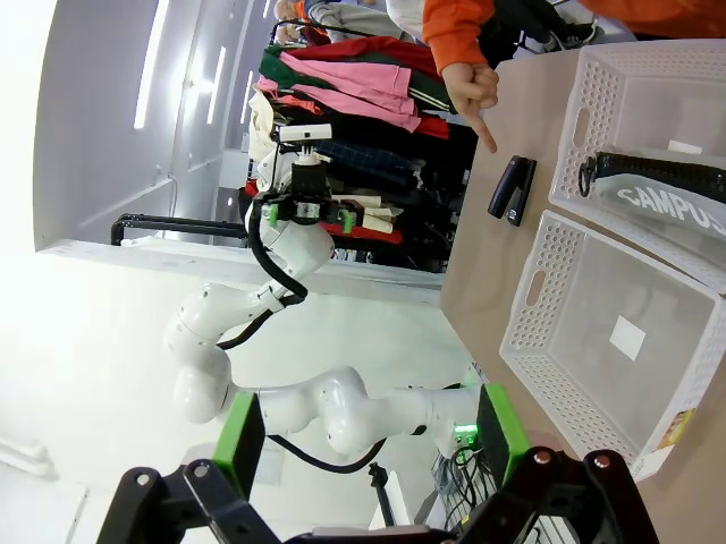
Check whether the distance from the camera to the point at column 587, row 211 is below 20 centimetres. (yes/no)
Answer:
No.
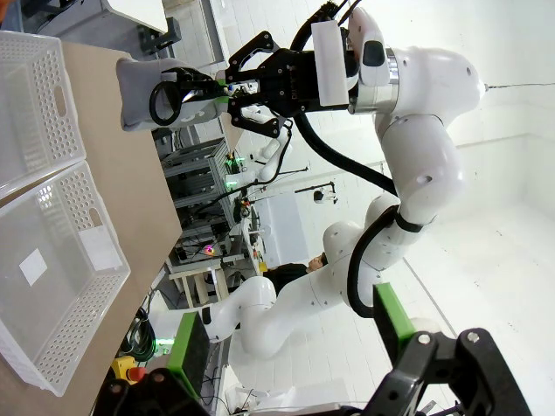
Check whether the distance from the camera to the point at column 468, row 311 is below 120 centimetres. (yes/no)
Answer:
No.
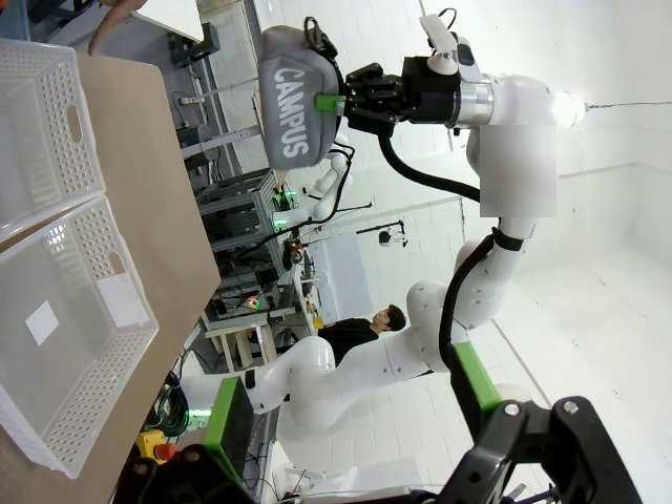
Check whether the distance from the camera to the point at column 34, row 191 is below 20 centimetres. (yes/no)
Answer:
No.
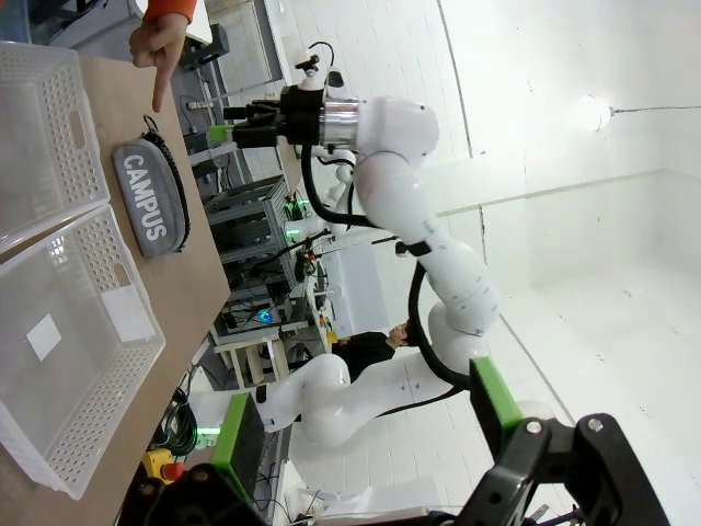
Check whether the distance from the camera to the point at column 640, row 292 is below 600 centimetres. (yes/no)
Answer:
Yes.
